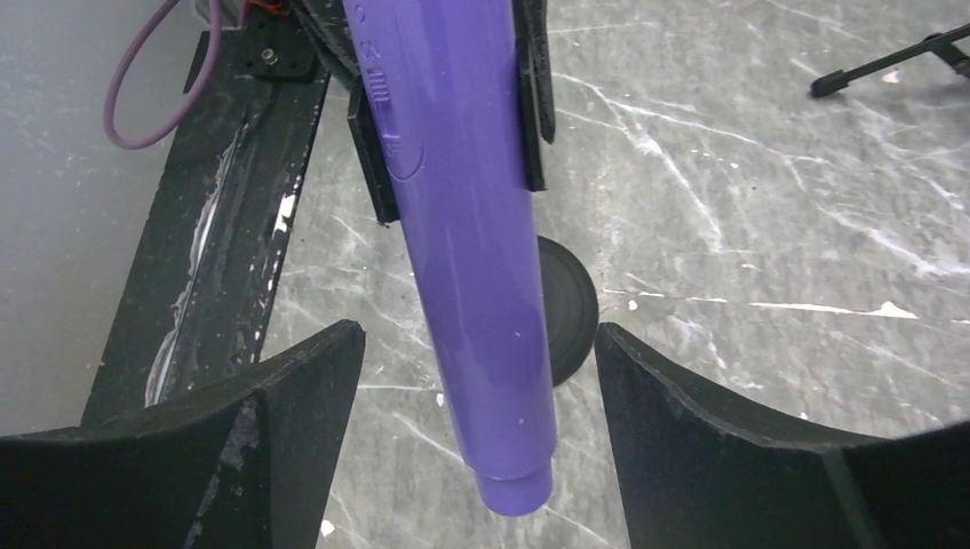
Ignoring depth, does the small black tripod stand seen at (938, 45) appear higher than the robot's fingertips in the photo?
Yes.

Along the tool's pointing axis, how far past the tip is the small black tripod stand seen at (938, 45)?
234 millimetres.

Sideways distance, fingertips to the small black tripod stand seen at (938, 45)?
Right: 290 millimetres.

